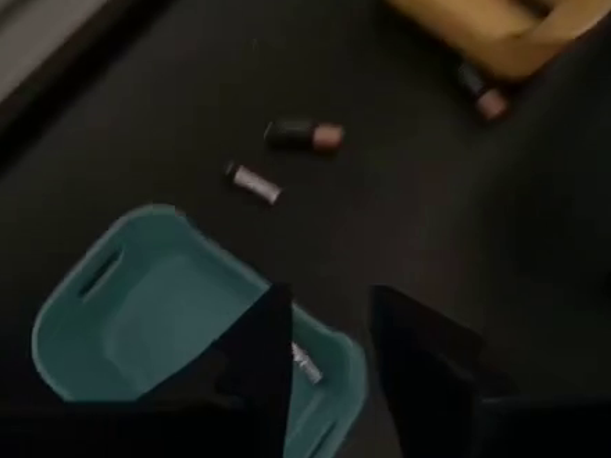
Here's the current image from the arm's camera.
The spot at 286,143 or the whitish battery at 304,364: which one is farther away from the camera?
That's the spot at 286,143.

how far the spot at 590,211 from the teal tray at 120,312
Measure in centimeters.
It comes to 31.7 centimeters.

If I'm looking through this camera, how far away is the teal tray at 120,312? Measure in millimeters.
The teal tray at 120,312 sits about 273 millimeters away.

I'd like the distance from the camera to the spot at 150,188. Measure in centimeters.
That's 30.5 centimeters.

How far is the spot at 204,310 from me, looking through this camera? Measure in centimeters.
28.0 centimeters, roughly.

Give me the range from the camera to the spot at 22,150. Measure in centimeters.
About 31.1 centimeters from the camera.

